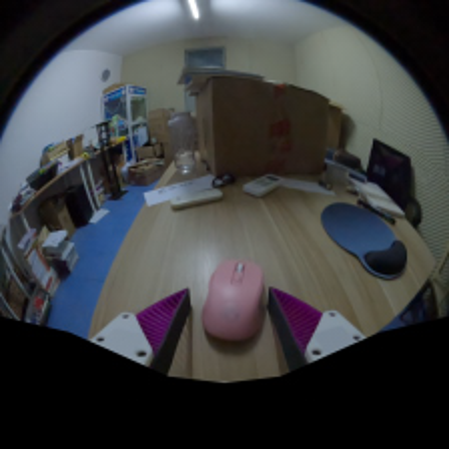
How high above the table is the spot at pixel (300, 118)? 8 in
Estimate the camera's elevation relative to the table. 7 in
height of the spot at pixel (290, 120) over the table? 7 in
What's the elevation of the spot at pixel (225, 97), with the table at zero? 10 in
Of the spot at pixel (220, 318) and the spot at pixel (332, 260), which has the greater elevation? The spot at pixel (220, 318)
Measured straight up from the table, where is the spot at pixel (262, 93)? 10 in
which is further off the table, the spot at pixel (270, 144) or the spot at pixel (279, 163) The spot at pixel (270, 144)
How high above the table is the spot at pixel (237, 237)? 0 in
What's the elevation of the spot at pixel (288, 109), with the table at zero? 9 in
